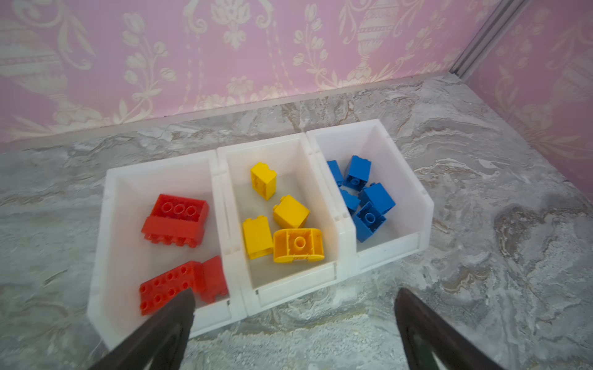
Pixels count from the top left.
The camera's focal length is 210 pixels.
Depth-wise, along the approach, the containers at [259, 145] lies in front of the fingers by 20.3 cm.
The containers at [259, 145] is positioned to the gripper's left.
